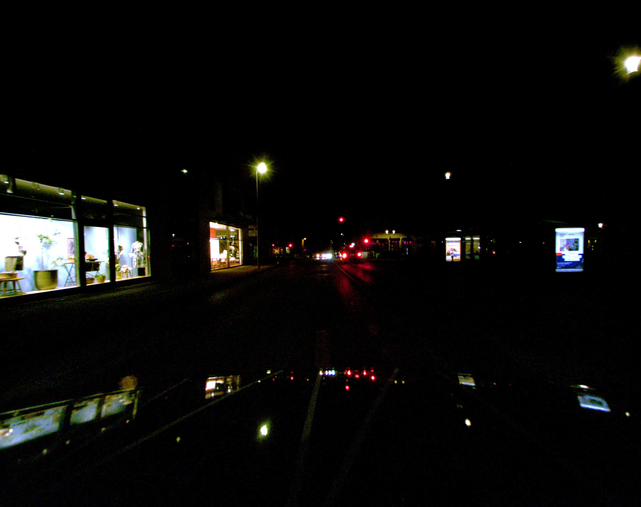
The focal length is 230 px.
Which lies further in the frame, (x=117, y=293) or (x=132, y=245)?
(x=132, y=245)

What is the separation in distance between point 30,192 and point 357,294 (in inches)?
445

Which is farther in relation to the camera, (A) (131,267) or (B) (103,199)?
(A) (131,267)

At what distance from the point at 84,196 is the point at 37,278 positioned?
2.95 metres

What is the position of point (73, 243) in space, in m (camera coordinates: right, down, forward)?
(-8.17, -0.40, 7.41)

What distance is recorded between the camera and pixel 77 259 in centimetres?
756

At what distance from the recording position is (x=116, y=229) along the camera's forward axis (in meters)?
9.75

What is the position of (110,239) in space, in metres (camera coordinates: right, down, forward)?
(-8.12, -0.64, 8.67)

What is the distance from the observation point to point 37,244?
718cm

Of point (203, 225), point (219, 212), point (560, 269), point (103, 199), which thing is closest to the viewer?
point (103, 199)

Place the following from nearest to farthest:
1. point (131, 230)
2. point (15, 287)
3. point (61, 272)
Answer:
point (15, 287), point (61, 272), point (131, 230)

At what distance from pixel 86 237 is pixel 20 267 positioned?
2.38m

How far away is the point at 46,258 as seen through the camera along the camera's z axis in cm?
739

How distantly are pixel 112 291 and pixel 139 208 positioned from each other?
12.3 feet

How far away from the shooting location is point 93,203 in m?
9.30

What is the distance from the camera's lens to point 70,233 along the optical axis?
8.09 meters

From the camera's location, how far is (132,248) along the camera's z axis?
10.1 meters

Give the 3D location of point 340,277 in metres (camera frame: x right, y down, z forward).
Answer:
(1.11, 1.27, 13.61)

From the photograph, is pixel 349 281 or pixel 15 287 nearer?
pixel 15 287

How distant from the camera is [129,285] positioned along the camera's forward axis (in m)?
9.43

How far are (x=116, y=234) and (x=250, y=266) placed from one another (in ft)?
39.9

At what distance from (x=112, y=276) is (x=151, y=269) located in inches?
77.9

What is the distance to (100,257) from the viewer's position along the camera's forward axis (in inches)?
359
